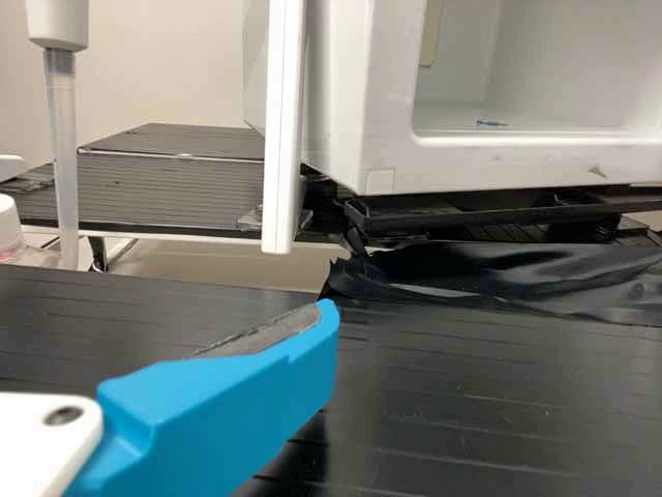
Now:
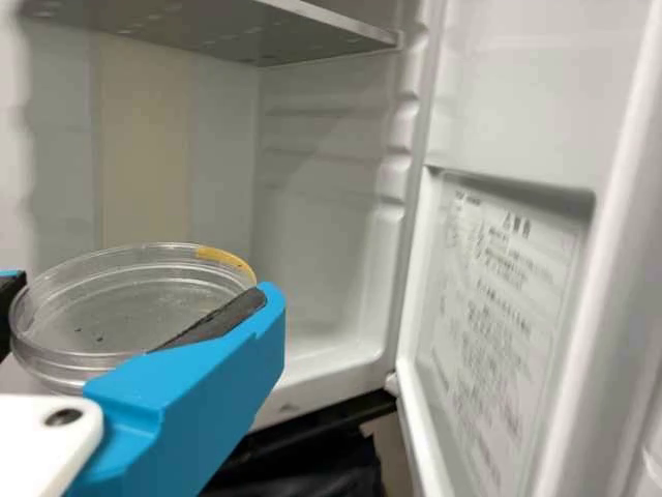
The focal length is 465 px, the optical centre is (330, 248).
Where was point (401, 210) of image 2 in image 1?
out of view
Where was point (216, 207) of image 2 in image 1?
[464, 22]
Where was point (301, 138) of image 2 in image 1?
out of view
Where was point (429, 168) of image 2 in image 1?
out of view
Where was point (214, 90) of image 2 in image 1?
out of view
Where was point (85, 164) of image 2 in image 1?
out of view
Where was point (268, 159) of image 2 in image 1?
out of view
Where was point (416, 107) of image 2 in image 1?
out of view
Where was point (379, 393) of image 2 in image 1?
out of view
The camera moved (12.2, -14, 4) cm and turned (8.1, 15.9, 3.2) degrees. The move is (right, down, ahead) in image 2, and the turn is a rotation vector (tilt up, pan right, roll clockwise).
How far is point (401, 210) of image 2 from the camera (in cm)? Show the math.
Match in image 1: out of view, so can't triangulate
Depth ~ 40.4 cm
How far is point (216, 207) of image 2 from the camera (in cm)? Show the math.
Match in image 1: (464, 22)
Lens distortion: small
Without the rotation = (464, 22) rotated by (-8.1, -15.9, -3.2) degrees = (318, 102)
Disparity in y = 102 - 207 = -105 px
Pixels from centre = 102 - 248 = -146 px
Depth = (focal length * move down - pixels from centre * move ahead) / disparity = (465 * (-14) - (-146) * 4) / (-105) = (-6510 - (-584)) / (-105) = -5926 / (-105) = 56.4 cm
